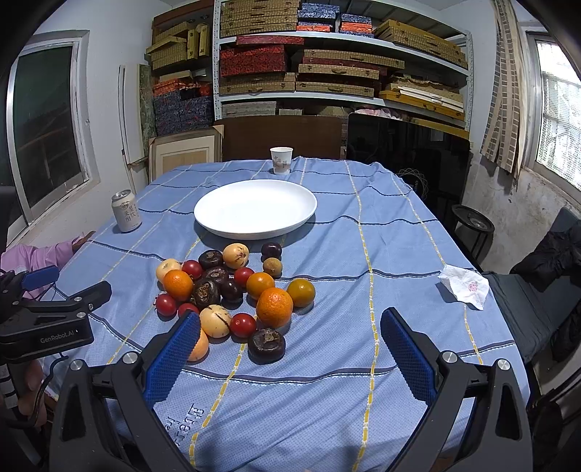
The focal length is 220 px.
> Camera-wise, the dark purple-brown fruit at [210, 259] or the white plate at [245, 210], which is closer? Use a full sentence.
The dark purple-brown fruit at [210, 259] and the white plate at [245, 210] differ in depth, and the closer of them is the dark purple-brown fruit.
> Is the orange fruit at [275, 304] small enough across to fit a 2 cm opening? Reply YES or NO.
NO
> Let me know the depth of the orange fruit at [275, 304]. Use a full sentence.
The range from the camera to the orange fruit at [275, 304] is 24.1 cm.
